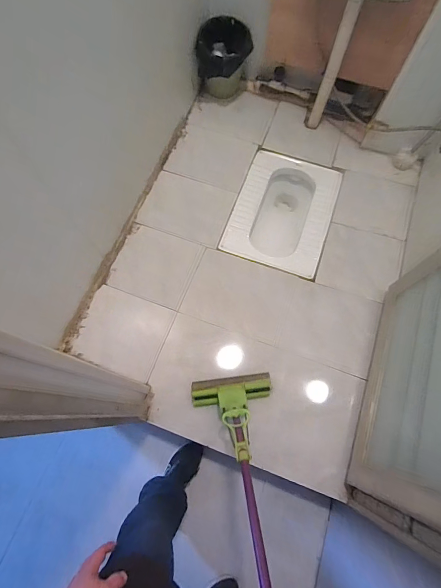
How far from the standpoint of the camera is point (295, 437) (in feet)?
3.592

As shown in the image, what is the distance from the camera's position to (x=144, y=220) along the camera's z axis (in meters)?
1.376

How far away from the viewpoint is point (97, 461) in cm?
126.0

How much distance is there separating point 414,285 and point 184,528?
1.156 metres

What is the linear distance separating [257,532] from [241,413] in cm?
31.2

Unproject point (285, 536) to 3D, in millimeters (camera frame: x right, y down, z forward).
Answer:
(239, 889, 1166)

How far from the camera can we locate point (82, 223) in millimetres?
1064

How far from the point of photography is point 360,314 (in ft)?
4.027

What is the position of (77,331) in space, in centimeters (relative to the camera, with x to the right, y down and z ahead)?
(-53.2, 14.2, 118.6)

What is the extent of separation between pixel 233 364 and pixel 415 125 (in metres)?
1.292

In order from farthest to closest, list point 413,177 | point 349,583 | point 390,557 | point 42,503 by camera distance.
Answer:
point 413,177 > point 42,503 > point 349,583 > point 390,557

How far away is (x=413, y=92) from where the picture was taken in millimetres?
1273

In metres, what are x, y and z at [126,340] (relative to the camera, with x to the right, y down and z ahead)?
(-0.350, 0.176, 1.190)

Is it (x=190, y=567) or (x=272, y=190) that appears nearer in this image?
(x=190, y=567)

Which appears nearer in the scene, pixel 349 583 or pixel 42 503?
pixel 349 583

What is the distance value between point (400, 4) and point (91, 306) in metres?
1.523

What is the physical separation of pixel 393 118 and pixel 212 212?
877 mm

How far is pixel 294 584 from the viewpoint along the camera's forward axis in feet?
3.629

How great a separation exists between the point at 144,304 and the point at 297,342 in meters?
0.602

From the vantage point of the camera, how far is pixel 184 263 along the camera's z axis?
1283 mm

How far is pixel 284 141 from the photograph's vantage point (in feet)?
5.131

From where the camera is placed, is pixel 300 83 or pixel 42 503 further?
pixel 300 83

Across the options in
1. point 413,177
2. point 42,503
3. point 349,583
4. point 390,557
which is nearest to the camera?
point 390,557
